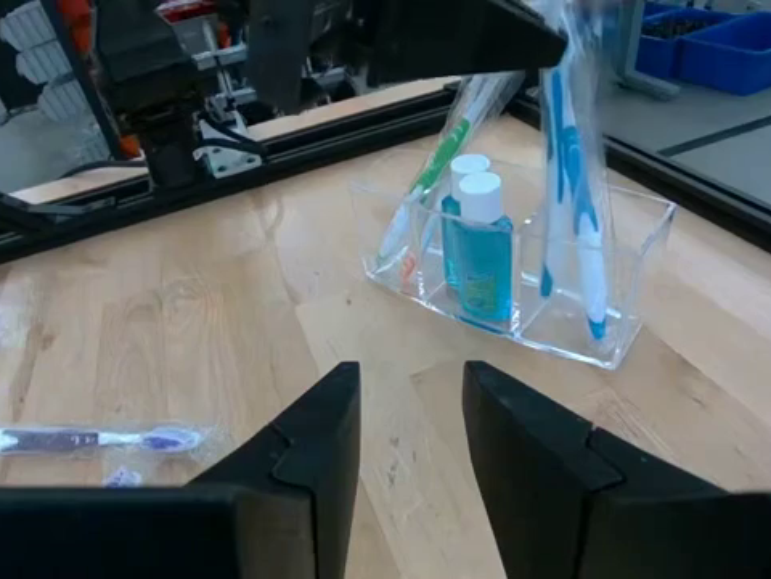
Operator: aim check on the teal white-capped tube at <477, 250>, tolerance 4 cm
Robot: No.
Operator: I'd like the distance from the camera to the teal white-capped tube at <477, 250>. Answer in cm.
Robot: The distance from the camera to the teal white-capped tube at <477, 250> is 28.9 cm.
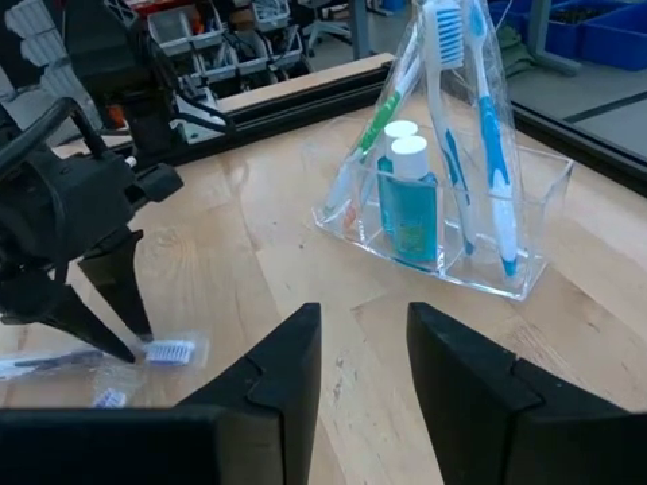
Operator: I'd like the distance from the camera to the teal tube at <409, 202>. Answer in cm.
Robot: The distance from the camera to the teal tube at <409, 202> is 28.9 cm.
